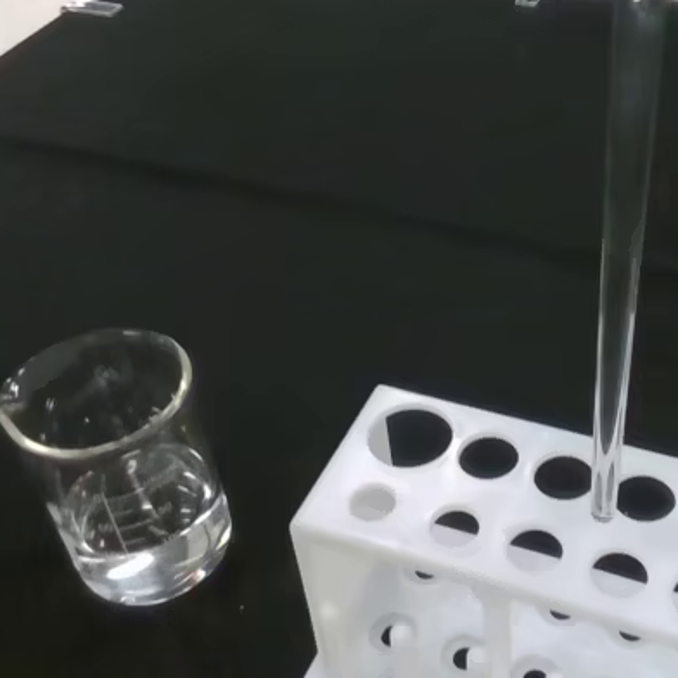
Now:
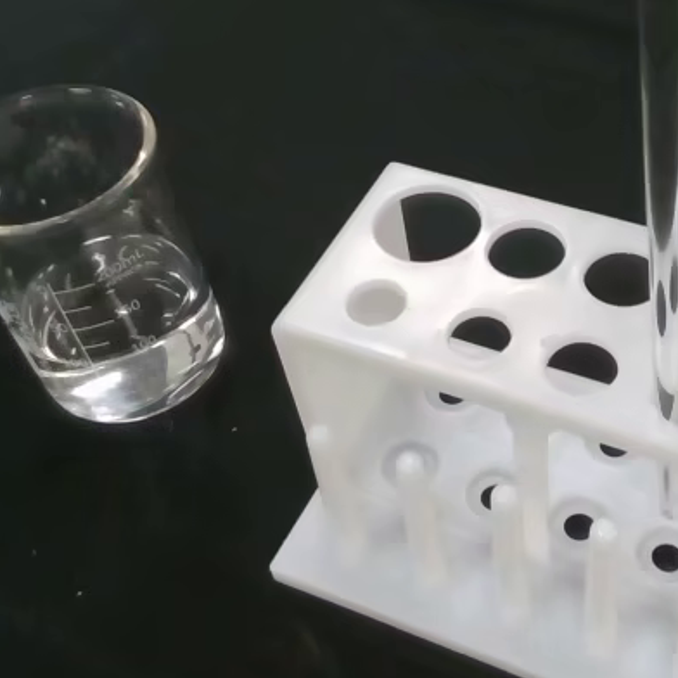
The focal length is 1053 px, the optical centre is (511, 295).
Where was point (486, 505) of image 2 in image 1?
[460, 666]
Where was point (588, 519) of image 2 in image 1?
[542, 674]
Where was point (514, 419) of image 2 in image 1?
[483, 593]
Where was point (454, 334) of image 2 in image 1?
[435, 526]
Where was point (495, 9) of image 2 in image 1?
[449, 233]
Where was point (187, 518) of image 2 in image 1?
out of view
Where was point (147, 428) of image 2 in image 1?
[167, 609]
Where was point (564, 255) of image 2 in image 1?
[518, 458]
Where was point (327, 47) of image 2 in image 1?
[308, 268]
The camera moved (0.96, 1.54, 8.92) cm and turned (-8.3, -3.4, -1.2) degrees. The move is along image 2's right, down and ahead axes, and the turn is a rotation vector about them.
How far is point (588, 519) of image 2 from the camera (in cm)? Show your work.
In image 1: (542, 674)
Lens distortion: small
With the camera's turn undone = (542, 674) rotated by (8.3, 3.4, 1.2) degrees = (596, 511)
Disparity in x = 596 - 588 = 8 px, too small to triangulate
Depth by eye ≈ 33.8 cm
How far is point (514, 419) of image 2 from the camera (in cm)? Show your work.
In image 1: (483, 593)
Lens distortion: small
With the camera's turn undone = (483, 593) rotated by (8.3, 3.4, 1.2) degrees = (541, 434)
Disparity in x = 541 - 514 = 27 px
Pixels from centre = 541 - 511 = 30 px
Depth = (focal length × move right - pixels from centre × move ahead) / disparity = (1053 × 0.96 - 30 × 8.92) / 27 = (1010.88 - 267.6) / 27 = 743.28 / 27 = 27.5 cm
